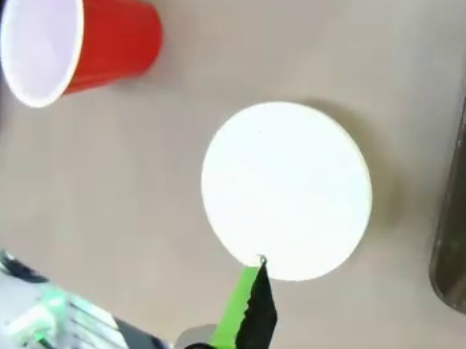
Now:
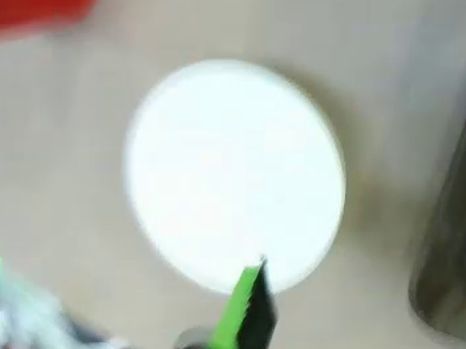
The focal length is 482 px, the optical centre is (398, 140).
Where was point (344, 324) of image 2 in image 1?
[380, 311]
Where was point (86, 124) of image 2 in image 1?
[156, 157]
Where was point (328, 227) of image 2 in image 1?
[358, 221]
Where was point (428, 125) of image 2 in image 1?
[435, 138]
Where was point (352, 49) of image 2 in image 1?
[371, 82]
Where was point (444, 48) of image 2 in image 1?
[443, 75]
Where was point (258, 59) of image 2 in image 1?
[297, 95]
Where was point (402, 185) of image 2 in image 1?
[419, 188]
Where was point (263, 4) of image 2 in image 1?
[298, 52]
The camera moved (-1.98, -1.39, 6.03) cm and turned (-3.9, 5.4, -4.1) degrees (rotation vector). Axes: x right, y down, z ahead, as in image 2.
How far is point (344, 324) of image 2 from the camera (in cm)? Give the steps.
In image 1: (380, 311)
Lens distortion: too large to triangulate
Depth by eye ~ 28.0 cm
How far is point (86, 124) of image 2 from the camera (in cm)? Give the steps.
In image 1: (156, 157)
Lens distortion: too large to triangulate
Depth by eye ~ 27.8 cm
